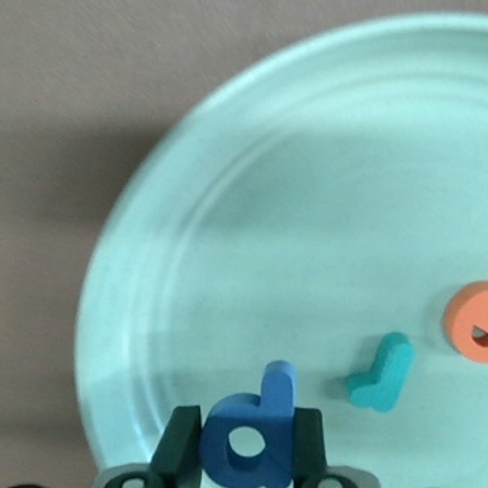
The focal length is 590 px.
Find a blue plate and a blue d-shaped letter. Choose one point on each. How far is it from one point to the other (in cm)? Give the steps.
Blue plate: pixel (399, 161), depth ≈ 17.3 cm
Blue d-shaped letter: pixel (270, 411), depth ≈ 15.0 cm
Gap in the image plane ≈ 7.7 cm
Depth gap = 17.3 − 15.0 = 2.3 cm
Total distance = √(gap in the image plane² + depth gap²) = √(7.7² + 2.3²) = 8.0 cm
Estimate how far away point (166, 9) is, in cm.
16.4
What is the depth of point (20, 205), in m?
0.18
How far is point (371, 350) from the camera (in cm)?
19.0
